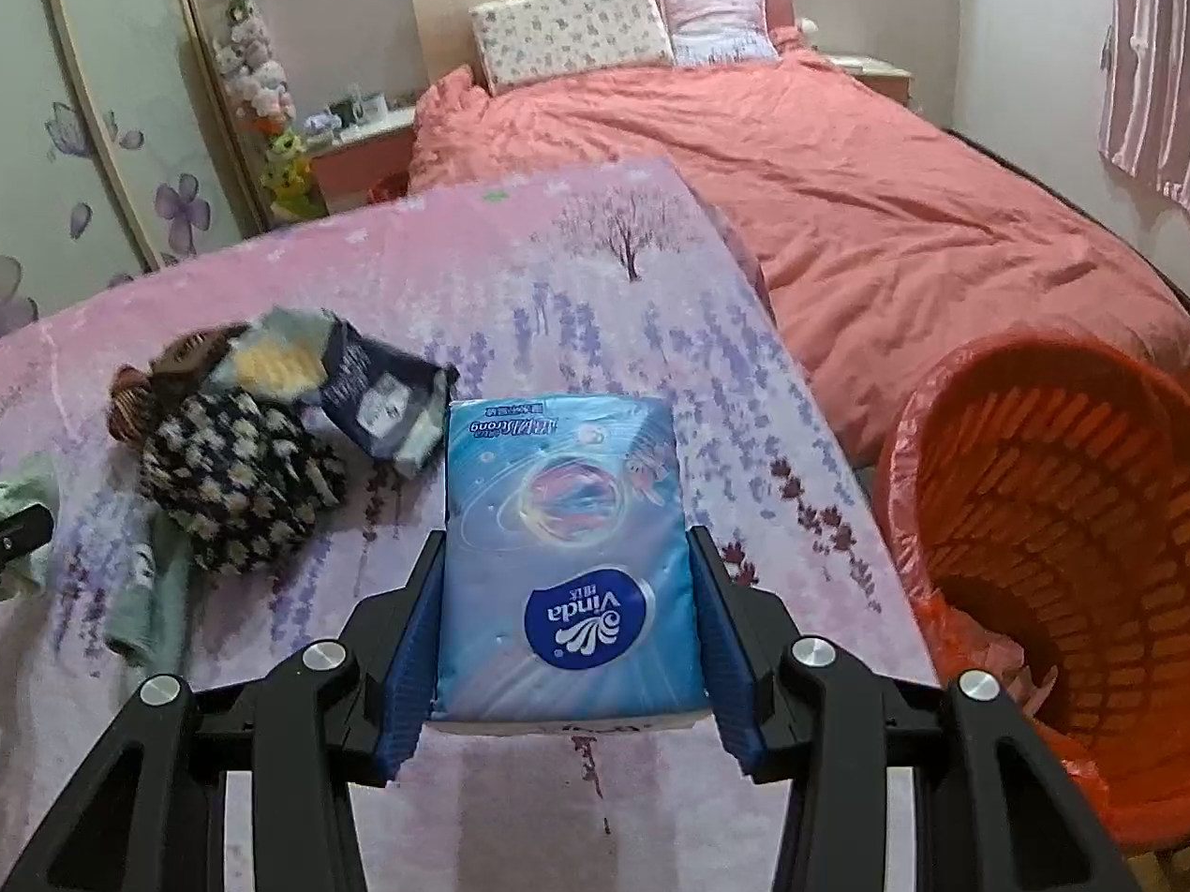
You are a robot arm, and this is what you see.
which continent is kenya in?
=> kenya is in africa.
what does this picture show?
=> a black gripper is holding a blue pack of vinda tissues over a surface covered in pink and purple floral fabric, in a bedroom.
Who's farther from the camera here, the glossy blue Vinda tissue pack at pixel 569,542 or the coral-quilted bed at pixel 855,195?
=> the coral-quilted bed
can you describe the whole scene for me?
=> it's a bedroom with a coral-covered bed and pillows at the back, and a pink and purple floral cloth surface in front. a black gripper holds a blue tissue pack in the middle, with a small pile of fabric items to the left and an orange-red plastic basket to the right. there's also a wardrobe with purple flower designs and a string of plush toys on the left.
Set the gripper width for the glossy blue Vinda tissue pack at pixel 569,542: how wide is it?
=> ~1.8 inches
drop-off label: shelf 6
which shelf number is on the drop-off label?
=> it's shelf 6.
